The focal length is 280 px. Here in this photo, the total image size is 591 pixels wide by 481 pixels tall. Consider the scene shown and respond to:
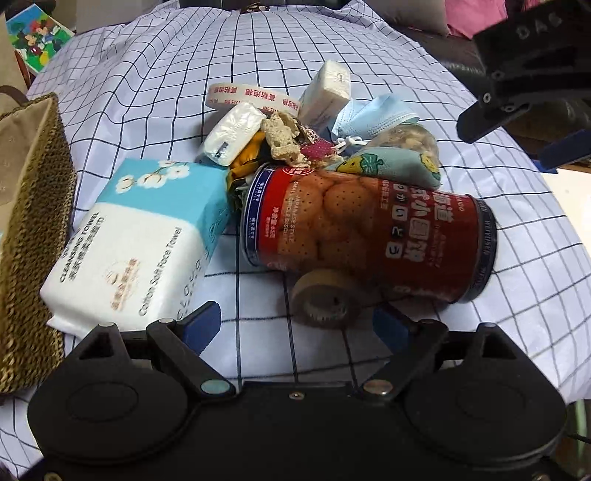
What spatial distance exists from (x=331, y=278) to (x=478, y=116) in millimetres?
114

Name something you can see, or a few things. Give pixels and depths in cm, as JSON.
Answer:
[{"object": "biscuit can", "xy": [366, 237], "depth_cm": 14.2}]

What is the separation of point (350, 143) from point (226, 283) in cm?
15.3

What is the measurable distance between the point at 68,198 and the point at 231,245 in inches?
6.27

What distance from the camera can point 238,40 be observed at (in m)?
0.383

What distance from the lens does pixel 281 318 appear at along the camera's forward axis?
0.173m

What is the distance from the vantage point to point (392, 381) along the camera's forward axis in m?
0.060

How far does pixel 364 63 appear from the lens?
35.2 cm

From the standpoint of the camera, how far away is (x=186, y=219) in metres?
0.159

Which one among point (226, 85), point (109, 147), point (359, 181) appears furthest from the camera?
point (109, 147)

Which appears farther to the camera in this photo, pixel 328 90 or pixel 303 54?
pixel 303 54

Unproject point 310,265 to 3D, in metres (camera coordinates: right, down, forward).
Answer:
(0.007, 0.014, 0.157)

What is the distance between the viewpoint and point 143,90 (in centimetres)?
29.1

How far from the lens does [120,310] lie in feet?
0.394

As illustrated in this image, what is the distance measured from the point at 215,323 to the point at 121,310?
0.052 meters

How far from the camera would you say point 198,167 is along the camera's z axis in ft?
0.621

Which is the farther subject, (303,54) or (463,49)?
(463,49)

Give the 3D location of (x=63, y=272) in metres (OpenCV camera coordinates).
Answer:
(-0.144, 0.020, 0.123)
